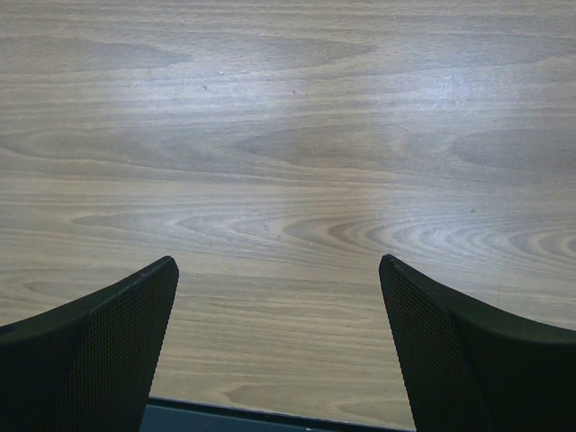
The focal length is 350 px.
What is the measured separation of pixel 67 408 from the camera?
0.077m

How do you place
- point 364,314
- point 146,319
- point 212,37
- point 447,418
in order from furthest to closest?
point 364,314, point 212,37, point 146,319, point 447,418

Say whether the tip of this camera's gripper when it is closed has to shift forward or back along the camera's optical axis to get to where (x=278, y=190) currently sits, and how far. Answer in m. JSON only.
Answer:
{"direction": "forward", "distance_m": 0.130}

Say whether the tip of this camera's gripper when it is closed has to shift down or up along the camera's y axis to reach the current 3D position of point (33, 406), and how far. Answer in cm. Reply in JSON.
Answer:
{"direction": "down", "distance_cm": 1.7}

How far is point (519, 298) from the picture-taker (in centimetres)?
27.6

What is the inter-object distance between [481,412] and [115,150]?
0.299 meters

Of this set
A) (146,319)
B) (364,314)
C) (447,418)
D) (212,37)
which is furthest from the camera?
(364,314)

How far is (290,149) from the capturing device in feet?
0.886

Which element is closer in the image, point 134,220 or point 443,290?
point 443,290

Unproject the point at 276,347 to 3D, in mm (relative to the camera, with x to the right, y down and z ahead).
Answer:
(-12, 117, 317)

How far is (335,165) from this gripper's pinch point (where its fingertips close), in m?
0.139

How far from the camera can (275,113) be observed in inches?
10.41

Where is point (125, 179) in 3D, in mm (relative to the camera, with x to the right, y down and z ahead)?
(-138, -32, 294)

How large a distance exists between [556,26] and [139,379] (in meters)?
0.305

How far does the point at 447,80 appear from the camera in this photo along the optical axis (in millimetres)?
244

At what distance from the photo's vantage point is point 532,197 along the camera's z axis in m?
0.256

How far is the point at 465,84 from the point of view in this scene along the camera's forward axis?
0.243m

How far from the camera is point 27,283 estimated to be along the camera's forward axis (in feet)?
1.098

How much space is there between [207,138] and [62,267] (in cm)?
18.9

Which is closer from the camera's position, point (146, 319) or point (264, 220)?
point (146, 319)

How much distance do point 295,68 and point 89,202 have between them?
0.208m

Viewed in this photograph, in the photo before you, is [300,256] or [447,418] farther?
[300,256]

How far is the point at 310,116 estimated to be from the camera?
26.2cm

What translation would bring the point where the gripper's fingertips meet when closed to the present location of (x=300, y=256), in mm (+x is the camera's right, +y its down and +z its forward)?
(14, 12, 143)

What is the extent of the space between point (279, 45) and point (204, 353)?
271 millimetres

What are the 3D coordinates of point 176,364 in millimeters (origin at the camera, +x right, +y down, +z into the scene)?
(-109, 140, 336)
